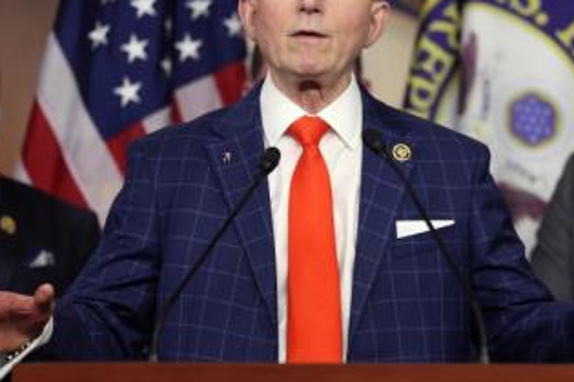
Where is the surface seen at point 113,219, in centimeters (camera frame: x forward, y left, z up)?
(541, 27, -4)

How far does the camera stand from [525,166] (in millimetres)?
8860

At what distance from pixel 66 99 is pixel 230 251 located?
390 cm

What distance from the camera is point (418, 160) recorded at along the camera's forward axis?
17.6ft

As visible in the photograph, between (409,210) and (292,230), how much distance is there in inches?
7.3

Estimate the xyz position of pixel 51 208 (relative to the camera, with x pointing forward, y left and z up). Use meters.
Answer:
(8.15, 0.55, -0.04)

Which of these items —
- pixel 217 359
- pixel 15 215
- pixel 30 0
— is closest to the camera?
pixel 217 359

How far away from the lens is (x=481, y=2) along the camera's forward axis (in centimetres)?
892

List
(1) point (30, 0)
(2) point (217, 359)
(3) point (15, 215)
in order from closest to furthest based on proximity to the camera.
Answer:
1. (2) point (217, 359)
2. (3) point (15, 215)
3. (1) point (30, 0)

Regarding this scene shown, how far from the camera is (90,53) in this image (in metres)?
9.09

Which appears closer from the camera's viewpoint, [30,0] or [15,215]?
[15,215]

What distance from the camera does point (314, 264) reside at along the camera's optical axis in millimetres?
5187

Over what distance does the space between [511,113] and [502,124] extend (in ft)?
0.13

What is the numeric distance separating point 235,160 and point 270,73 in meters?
0.28

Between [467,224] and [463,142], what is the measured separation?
0.19 m

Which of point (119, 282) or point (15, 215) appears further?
point (15, 215)

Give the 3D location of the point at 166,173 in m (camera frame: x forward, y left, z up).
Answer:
(5.35, 0.19, 0.03)

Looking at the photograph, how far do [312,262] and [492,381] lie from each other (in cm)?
109

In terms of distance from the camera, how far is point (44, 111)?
29.6 ft

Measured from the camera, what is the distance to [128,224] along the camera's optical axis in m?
5.32

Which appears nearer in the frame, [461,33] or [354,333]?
[354,333]

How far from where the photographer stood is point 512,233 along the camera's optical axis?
17.7 ft

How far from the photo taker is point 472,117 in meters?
8.84
